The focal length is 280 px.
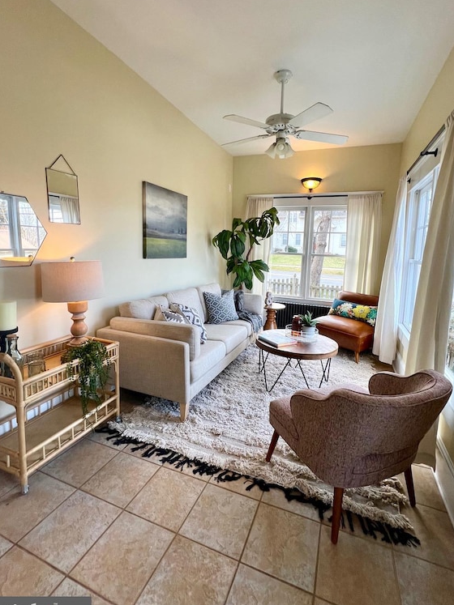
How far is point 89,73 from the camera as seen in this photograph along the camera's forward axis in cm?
222

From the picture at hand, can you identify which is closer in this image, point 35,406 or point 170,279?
point 35,406

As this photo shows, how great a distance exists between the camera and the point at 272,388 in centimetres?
283

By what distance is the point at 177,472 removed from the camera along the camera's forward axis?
1.81 m

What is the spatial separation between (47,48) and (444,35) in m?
2.81

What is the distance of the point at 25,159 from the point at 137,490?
219cm

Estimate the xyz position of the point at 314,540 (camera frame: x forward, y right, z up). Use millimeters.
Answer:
(1401, 424, -1129)

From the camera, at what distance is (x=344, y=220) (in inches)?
172

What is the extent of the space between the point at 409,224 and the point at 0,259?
3.97 m

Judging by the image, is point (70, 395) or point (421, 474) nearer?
point (421, 474)

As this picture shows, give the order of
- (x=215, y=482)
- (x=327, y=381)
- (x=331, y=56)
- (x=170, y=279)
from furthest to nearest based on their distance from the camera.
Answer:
(x=170, y=279)
(x=327, y=381)
(x=331, y=56)
(x=215, y=482)

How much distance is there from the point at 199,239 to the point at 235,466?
3.04 metres

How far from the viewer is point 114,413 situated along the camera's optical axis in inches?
90.6

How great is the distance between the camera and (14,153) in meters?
1.82

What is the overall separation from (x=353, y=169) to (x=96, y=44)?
11.5ft

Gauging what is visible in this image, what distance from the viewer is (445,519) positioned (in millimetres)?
1507

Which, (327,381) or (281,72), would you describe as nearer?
(281,72)

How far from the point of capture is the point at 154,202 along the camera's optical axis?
10.1 feet

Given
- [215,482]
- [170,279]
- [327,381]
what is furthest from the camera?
[170,279]

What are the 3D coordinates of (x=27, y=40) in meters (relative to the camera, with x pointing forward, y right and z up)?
(1.80, -1.29, 1.70)

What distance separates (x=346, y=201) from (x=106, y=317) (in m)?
3.74

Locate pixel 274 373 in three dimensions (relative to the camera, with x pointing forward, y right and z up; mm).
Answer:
(3173, 535, -776)

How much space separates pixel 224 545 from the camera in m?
1.38
